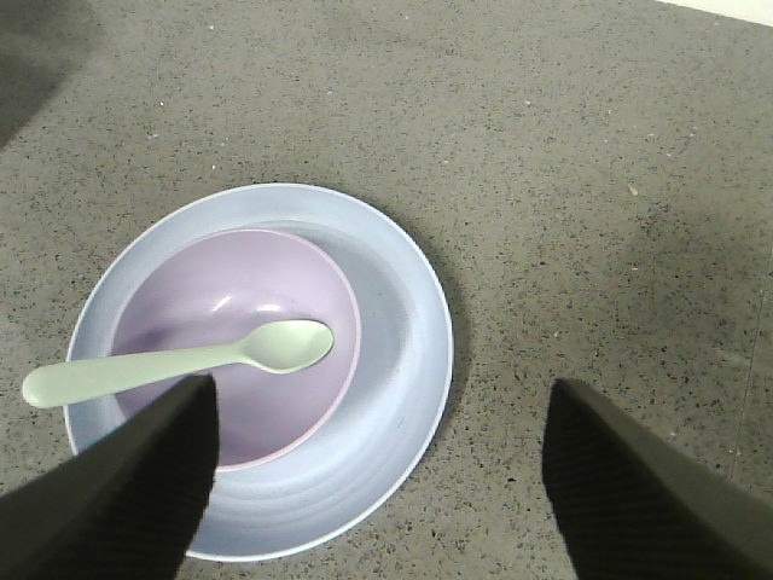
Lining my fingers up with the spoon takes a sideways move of 5.8 cm to the left.
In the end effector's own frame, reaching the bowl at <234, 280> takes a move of 9.1 cm to the left, 6.8 cm down and 24.0 cm forward.
